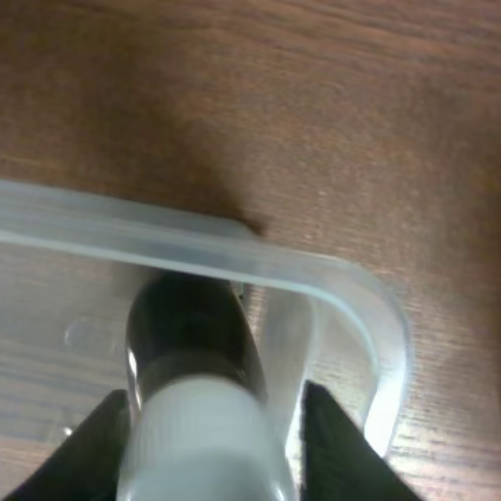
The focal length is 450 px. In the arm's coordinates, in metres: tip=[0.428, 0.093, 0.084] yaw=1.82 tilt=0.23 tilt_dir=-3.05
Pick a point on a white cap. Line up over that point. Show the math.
White cap: at (206, 451)
Where the gripper would land: (196, 415)
Gap right in the image ≈ 0.001 m
Gap up in the image ≈ 0.007 m (measured in the arm's xy plane; from this camera angle, the point appears below the landing spot)
Image right, in the arm's axes = (cos(yaw), sin(yaw)) = (cos(1.82), sin(1.82)) = (-0.247, 0.969)
Image up, in the arm's axes = (-sin(yaw), cos(yaw)) = (-0.969, -0.247)
Move = gap right * image right + gap up * image up = 0.001 * (-0.247, 0.969) + 0.007 * (-0.969, -0.247) = (-0.007, -0.001) m
Goal = tip + move = (0.428, 0.093) + (-0.007, -0.001) = (0.421, 0.092) m
Distance to move = sqrt((-0.007)^2 + (-0.001)^2) = 0.007 m
Lined up before the move (within 0.02 m)? 0.007 < 0.02, so yes
